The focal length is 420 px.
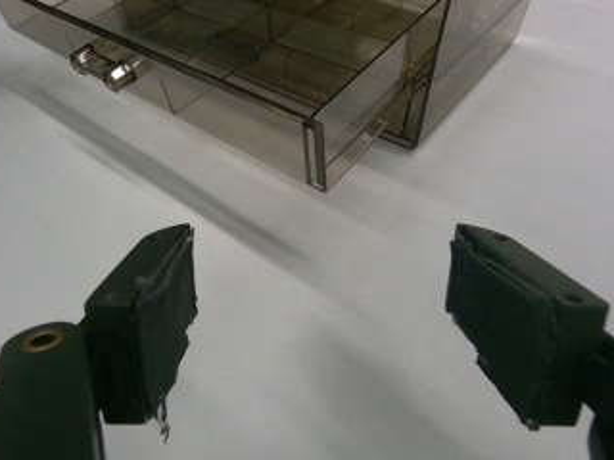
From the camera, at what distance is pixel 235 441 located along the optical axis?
126mm

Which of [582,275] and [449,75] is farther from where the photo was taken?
[449,75]

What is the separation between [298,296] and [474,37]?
0.145m

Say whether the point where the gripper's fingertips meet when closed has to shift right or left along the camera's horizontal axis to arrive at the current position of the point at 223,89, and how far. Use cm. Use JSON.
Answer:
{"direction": "left", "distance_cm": 3.2}

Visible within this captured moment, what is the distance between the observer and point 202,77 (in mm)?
145

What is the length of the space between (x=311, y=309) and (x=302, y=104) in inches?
4.85

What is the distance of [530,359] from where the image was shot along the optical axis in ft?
0.233

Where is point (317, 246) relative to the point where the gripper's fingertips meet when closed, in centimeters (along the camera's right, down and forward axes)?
(0.1, 0.0, 5.8)

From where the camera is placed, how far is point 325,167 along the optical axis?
0.138 m

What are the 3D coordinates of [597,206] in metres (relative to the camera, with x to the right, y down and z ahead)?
(0.124, -0.010, 0.183)

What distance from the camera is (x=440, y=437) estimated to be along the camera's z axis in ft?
0.416

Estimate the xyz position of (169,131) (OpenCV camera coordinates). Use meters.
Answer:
(-0.073, -0.053, 0.219)

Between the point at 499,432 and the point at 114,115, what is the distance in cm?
23.2

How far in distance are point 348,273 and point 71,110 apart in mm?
188

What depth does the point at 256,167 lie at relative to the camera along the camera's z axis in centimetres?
20.0

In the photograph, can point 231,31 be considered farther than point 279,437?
Yes

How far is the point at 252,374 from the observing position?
0.138 metres

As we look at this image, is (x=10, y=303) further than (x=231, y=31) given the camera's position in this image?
No

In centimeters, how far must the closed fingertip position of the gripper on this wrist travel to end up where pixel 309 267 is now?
5.3

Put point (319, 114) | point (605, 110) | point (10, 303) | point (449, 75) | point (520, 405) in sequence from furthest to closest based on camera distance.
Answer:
point (605, 110), point (449, 75), point (10, 303), point (319, 114), point (520, 405)

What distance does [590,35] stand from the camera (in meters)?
0.273

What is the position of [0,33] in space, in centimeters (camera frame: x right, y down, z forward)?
(-22.6, -14.6, 29.5)

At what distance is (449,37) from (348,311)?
116 millimetres

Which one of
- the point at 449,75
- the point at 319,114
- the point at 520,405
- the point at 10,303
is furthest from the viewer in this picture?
the point at 449,75

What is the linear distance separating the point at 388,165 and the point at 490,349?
5.03 inches

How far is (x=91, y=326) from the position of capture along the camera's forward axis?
0.064m

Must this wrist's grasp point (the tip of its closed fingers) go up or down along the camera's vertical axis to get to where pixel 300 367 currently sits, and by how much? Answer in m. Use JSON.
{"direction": "down", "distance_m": 0.040}
